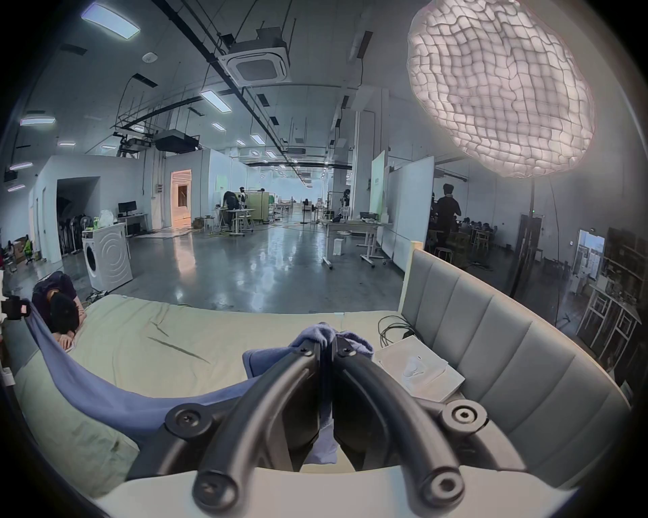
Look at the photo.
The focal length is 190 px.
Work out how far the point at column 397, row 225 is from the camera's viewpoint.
330.1 cm.
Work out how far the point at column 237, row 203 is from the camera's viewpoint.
569.6 cm.
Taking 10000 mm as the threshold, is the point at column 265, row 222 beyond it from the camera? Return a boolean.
False
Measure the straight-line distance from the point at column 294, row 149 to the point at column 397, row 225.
544.4 cm.
